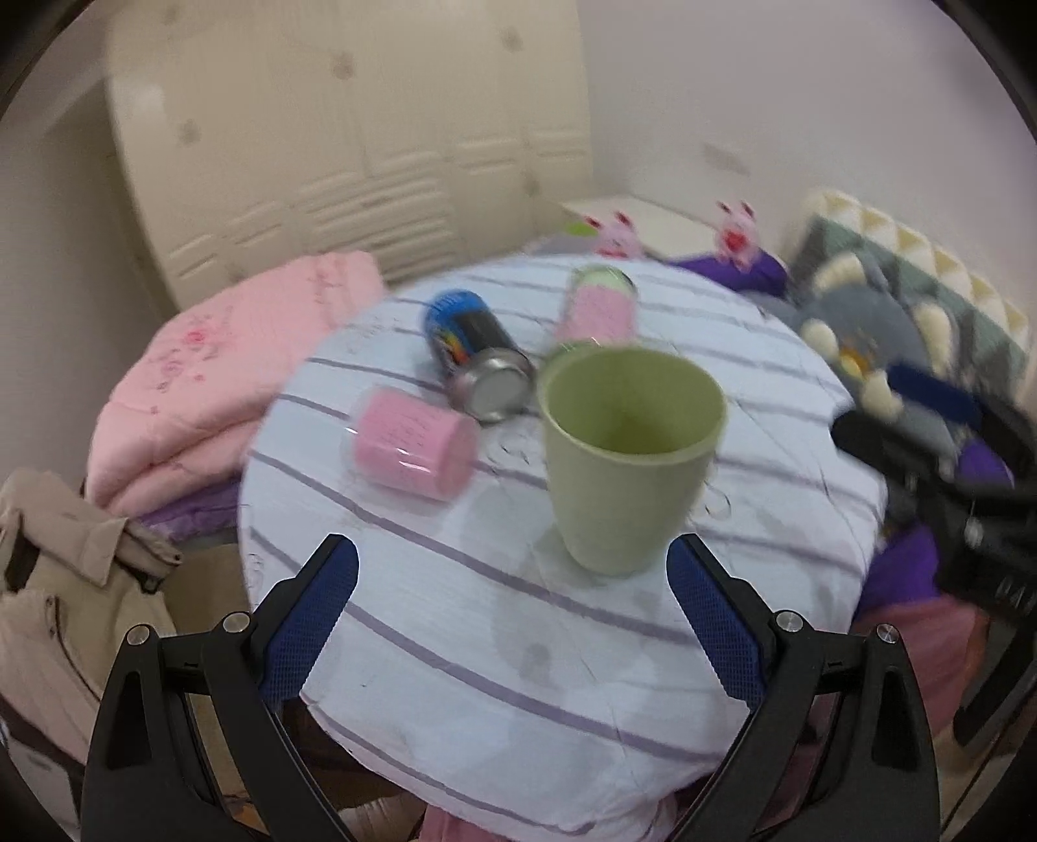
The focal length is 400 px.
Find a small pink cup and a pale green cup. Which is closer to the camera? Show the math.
Small pink cup: at (412, 445), depth ≈ 22.7 cm
Pale green cup: at (635, 422), depth ≈ 20.5 cm
Compare the depths: 20.5 < 22.7
Closer: pale green cup
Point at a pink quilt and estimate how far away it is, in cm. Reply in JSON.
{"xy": [178, 425], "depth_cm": 64.4}
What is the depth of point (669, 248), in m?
1.129
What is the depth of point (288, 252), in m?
1.613
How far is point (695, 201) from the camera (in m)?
1.301
